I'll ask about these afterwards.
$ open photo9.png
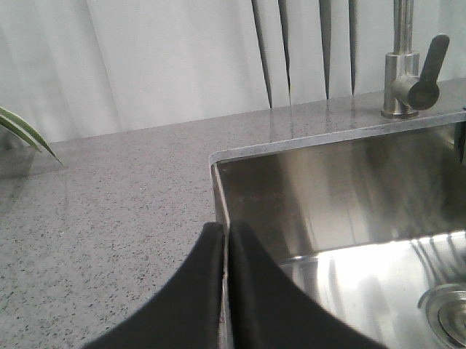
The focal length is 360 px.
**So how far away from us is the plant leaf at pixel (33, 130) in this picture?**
about 48.3 cm

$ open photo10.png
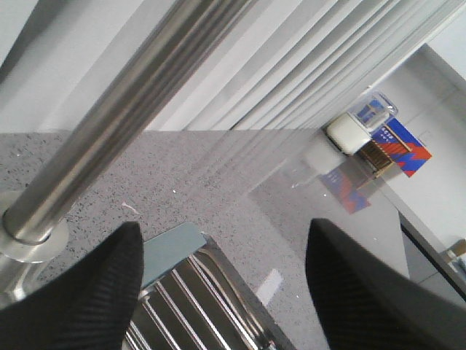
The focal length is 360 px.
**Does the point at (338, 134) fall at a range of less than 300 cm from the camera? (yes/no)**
yes

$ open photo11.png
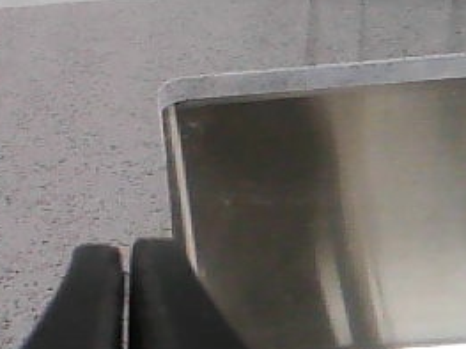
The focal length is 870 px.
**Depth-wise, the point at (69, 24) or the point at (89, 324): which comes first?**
the point at (89, 324)

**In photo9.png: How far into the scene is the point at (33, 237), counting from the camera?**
about 36.3 cm

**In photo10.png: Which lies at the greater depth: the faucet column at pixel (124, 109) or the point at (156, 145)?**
the point at (156, 145)

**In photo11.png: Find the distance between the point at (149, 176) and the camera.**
about 39.7 cm

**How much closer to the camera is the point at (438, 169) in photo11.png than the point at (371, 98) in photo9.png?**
10.7 cm

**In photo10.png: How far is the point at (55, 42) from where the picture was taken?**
about 27.6 cm

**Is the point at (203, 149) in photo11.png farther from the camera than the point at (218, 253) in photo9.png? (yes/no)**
yes

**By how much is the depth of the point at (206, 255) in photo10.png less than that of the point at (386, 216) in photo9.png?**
9.1 cm

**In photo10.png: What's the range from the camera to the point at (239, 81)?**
about 62.3 cm

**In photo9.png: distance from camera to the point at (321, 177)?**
about 50.4 cm

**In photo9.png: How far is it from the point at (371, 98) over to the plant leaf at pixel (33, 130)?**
about 53.2 cm

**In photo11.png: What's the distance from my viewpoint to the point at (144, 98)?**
about 47.8 cm

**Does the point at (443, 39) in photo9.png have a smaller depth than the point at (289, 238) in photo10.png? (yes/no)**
yes

